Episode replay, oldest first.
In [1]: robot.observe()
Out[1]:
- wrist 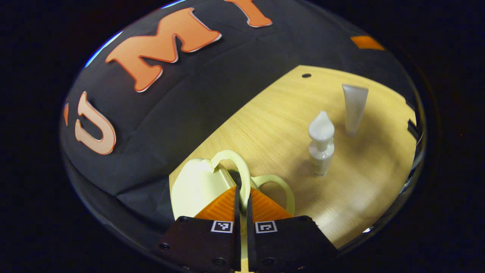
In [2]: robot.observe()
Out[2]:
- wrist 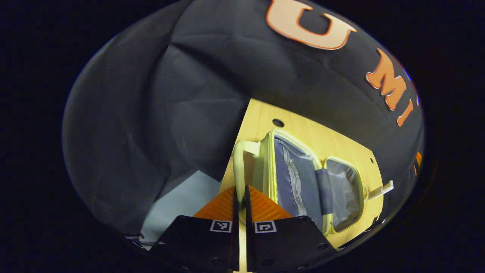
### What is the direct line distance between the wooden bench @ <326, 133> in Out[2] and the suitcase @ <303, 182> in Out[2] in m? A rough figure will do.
0.44 meters

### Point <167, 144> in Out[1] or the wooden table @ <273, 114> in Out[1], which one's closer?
the wooden table @ <273, 114> in Out[1]

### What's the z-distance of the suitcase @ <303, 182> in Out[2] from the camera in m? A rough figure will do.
0.23 meters

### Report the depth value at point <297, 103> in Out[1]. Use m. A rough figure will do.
0.37 meters

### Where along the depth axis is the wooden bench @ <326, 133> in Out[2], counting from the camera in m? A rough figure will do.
0.52 meters

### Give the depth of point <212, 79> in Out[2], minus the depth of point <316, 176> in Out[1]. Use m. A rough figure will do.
0.26 meters

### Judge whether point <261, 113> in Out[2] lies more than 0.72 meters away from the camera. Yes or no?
no

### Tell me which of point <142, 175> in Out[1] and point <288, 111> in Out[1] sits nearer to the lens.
point <288, 111> in Out[1]

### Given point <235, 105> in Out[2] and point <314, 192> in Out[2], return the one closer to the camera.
point <314, 192> in Out[2]

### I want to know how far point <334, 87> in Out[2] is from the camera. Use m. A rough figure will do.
0.37 meters

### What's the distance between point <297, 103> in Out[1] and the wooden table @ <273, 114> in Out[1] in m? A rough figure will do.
0.10 meters

